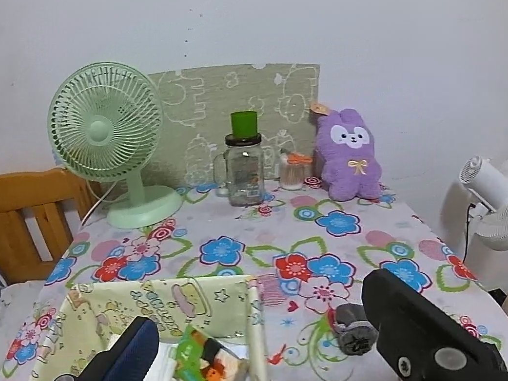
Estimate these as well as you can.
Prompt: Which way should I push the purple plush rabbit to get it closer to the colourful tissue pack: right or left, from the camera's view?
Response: left

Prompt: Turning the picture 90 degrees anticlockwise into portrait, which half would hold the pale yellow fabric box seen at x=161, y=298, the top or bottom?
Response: bottom

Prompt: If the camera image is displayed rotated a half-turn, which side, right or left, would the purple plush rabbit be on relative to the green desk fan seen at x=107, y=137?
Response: left

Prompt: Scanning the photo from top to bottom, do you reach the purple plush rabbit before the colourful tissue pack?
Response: yes

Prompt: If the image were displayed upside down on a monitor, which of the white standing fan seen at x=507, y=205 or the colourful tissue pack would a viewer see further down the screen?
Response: the white standing fan

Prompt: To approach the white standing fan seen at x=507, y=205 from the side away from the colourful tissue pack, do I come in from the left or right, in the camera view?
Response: right

